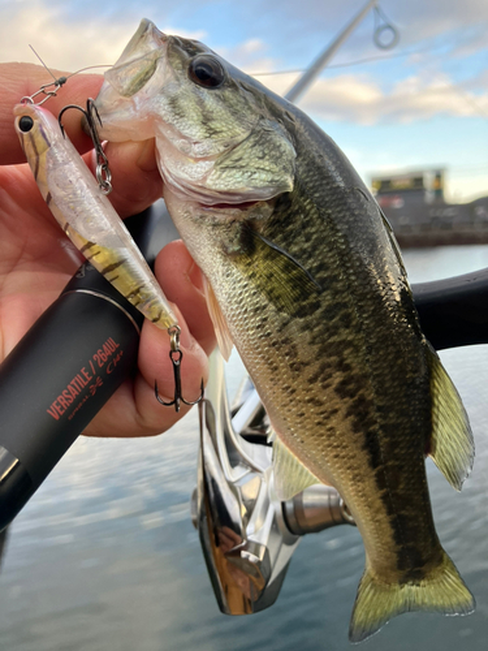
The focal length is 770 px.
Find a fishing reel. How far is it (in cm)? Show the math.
Location: (249, 500)
Endpoints: (217, 352), (267, 607)
Size in the image = √((267 − 217)² + (607 − 352)²) = 260 px
Physical size ≈ 8.5 cm
Distance = focal length × physical size / size in the image = 770 × 8.5 / 260 = 25.2 cm
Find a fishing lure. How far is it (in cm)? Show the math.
Location: (94, 216)
Endpoints: (24, 99), (198, 401)
Size in the image = √((198 − 24)² + (401 − 99)²) = 349 px
Physical size ≈ 7.3 cm
Distance = focal length × physical size / size in the image = 770 × 7.3 / 349 = 16.1 cm
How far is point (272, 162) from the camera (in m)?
0.174
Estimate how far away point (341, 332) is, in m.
0.173
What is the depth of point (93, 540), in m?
0.286
